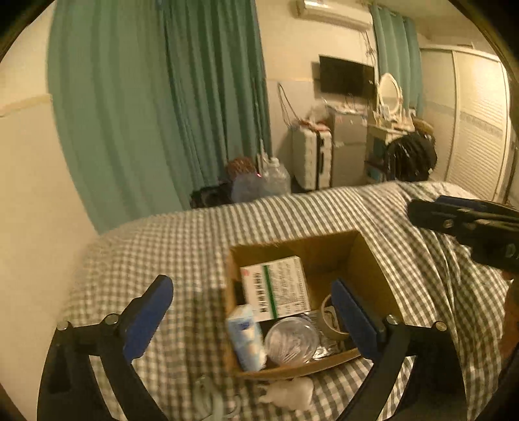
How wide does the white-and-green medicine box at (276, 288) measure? 8.3 cm.
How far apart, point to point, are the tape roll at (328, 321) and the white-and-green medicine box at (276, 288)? 11.9 cm.
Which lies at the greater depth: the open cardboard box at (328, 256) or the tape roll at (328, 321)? The open cardboard box.
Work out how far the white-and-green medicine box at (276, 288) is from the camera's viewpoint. 24.9 cm.
